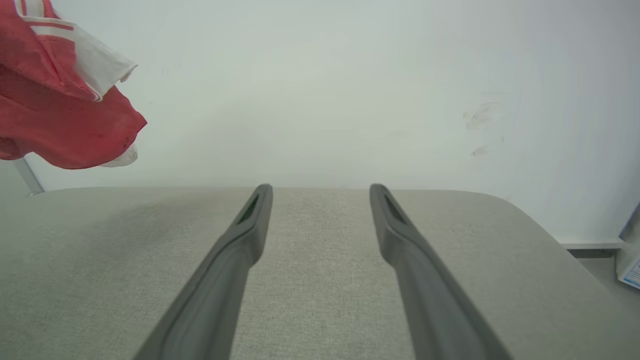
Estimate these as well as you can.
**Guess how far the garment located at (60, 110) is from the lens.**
Depth: 23.9 cm.

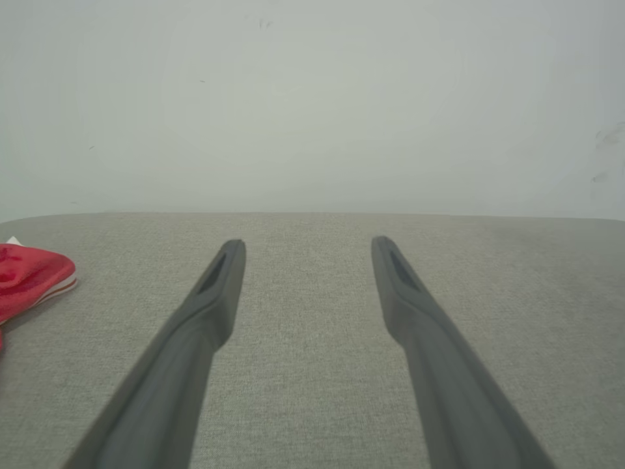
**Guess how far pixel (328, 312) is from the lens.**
Depth: 28.3 cm.

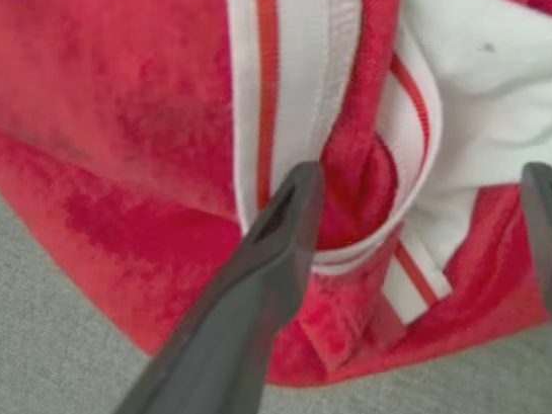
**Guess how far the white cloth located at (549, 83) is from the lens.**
Depth: 9.4 cm.

